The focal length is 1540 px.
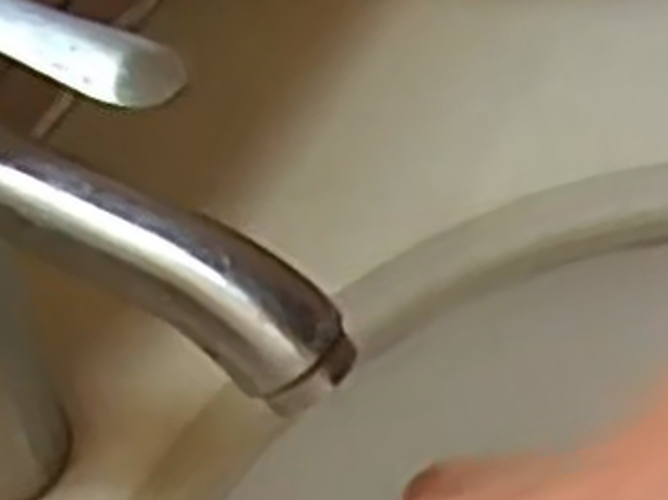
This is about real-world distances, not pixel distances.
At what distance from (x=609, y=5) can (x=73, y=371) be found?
26.4 cm

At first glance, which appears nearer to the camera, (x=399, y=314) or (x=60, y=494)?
(x=60, y=494)

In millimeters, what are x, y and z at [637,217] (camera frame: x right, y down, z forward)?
(100, -11, 519)

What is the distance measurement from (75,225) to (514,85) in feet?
0.845

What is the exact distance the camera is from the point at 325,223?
0.498 metres

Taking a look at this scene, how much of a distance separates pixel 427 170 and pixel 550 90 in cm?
6.7

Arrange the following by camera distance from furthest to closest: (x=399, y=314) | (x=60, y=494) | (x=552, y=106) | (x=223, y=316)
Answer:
(x=552, y=106), (x=399, y=314), (x=60, y=494), (x=223, y=316)

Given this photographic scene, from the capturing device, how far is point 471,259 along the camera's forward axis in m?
0.502

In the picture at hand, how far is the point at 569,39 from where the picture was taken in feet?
1.894

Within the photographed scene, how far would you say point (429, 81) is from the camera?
1.810 ft

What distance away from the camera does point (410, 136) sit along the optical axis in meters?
0.528

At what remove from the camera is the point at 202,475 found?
0.443 meters

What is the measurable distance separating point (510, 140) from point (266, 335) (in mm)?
226

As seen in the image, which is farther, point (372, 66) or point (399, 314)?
point (372, 66)

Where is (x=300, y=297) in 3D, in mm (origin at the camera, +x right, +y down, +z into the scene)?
(-7, 10, 327)

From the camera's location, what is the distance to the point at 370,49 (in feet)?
1.856

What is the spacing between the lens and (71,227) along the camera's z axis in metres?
0.335

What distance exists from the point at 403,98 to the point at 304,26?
65mm

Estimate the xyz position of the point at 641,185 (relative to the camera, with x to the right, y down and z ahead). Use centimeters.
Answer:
(10.2, -2.2, 52.0)

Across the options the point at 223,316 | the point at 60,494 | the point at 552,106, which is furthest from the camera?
the point at 552,106

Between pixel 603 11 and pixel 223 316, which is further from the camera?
pixel 603 11

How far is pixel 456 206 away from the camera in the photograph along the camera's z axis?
0.507m
